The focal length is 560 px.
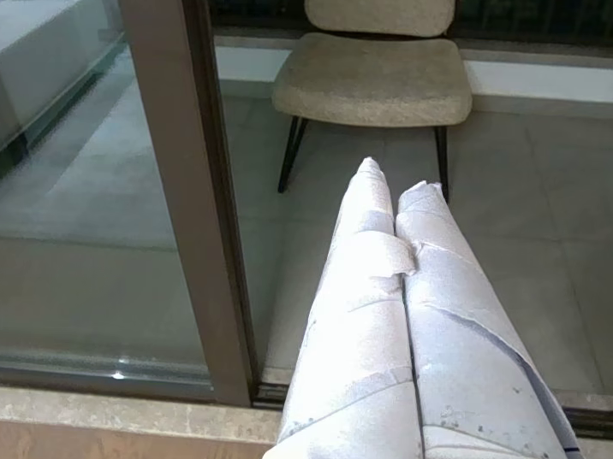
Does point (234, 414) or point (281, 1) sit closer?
point (234, 414)

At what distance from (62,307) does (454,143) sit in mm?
1602

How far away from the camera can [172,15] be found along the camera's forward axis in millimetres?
765

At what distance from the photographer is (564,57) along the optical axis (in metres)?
2.31

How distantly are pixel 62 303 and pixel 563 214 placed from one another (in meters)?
1.61

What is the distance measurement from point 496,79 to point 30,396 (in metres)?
2.12

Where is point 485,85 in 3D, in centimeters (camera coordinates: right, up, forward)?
(79.1, 63.7, 244.7)

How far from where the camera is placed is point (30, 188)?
106.5 cm

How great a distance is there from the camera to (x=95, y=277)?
1.21 meters

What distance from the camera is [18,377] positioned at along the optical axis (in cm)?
142.2

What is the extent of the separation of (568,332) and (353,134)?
3.792 ft

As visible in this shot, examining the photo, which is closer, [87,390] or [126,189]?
[126,189]

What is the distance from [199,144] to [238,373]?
62.6cm

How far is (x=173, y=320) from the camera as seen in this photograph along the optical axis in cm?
127.4

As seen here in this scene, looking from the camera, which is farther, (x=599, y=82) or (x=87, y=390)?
(x=599, y=82)

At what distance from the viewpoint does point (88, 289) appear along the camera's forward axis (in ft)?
4.06

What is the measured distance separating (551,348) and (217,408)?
93.8 cm

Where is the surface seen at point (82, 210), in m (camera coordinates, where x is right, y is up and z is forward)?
(-0.420, 0.033, 1.085)

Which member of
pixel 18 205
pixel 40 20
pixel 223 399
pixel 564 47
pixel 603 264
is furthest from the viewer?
pixel 564 47

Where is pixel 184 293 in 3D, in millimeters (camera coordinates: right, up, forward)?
(-256, -138, 1201)

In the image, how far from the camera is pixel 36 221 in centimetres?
112.1

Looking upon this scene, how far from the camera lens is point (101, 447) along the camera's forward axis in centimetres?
132.7

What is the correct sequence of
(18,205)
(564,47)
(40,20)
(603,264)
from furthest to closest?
(564,47) > (603,264) > (18,205) > (40,20)
